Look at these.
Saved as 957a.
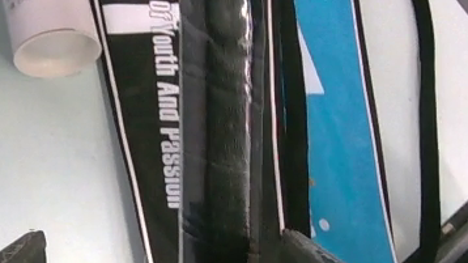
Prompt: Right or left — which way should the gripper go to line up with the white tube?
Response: Left.

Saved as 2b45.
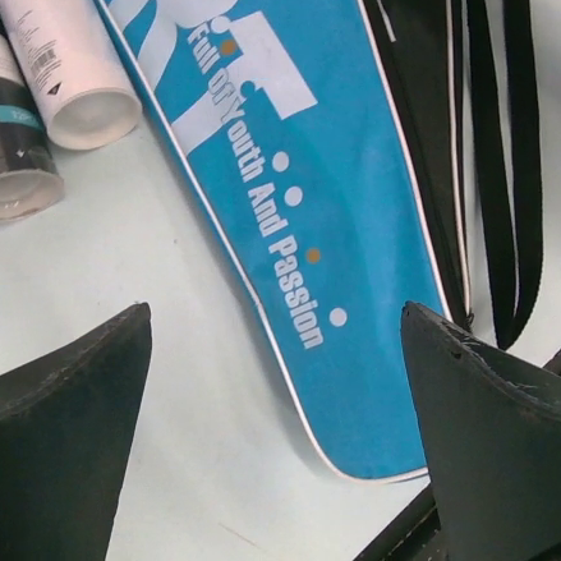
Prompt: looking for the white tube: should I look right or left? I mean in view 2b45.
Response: Left.

